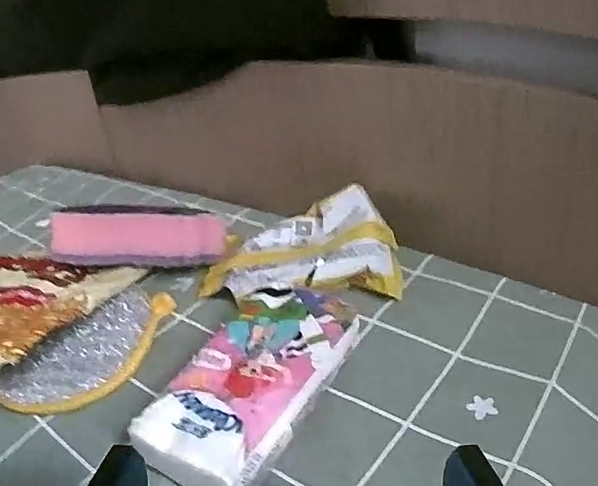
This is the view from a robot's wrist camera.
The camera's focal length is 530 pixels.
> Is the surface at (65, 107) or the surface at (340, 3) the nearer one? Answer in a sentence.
The surface at (340, 3) sits closer.
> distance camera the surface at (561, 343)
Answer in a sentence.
It's about 234 mm away.
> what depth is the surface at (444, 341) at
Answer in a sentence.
Its depth is about 247 mm.
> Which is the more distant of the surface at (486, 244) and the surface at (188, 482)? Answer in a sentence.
The surface at (486, 244) is further.
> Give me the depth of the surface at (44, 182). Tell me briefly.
Looks like 496 mm.
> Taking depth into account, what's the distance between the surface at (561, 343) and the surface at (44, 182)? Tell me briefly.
About 483 mm apart.
